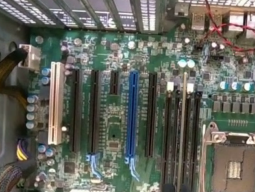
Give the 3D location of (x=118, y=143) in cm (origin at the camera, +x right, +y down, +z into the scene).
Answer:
(-1.0, 5.2, 27.8)

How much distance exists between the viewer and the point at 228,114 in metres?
0.27

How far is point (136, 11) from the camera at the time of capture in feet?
0.72

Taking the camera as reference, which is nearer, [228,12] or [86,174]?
[228,12]

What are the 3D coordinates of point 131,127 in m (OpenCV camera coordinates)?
(0.005, 0.034, 0.268)

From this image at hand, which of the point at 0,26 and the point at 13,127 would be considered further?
the point at 13,127

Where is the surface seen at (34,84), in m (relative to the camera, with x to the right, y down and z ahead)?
(-0.099, -0.012, 0.287)

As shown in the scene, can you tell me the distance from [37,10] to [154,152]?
177mm

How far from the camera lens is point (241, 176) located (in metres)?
0.26

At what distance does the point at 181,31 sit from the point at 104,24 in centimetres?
8.0

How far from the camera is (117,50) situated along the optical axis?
0.28 metres

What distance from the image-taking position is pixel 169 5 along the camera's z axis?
24.6 cm

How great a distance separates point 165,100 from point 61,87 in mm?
110

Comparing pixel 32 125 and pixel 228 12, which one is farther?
pixel 32 125

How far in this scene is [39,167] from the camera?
284 millimetres

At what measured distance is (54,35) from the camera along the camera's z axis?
28.8cm

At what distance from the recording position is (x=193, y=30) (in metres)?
0.27

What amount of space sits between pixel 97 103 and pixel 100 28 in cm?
7.9

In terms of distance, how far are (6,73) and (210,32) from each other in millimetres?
181

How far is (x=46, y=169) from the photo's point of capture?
0.28 metres

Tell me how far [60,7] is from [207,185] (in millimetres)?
226
